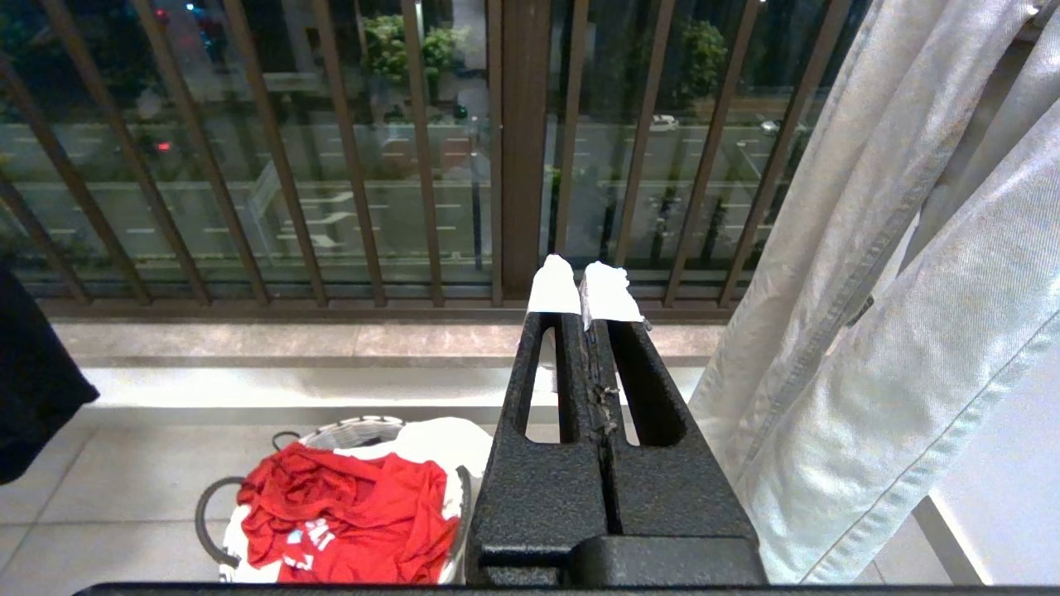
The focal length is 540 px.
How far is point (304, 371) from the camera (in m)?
1.214
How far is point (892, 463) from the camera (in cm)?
39.2
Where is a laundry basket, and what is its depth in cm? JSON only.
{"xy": [362, 431], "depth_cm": 97.7}
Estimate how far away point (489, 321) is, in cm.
120.5
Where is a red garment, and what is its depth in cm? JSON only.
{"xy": [344, 518], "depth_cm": 78.3}
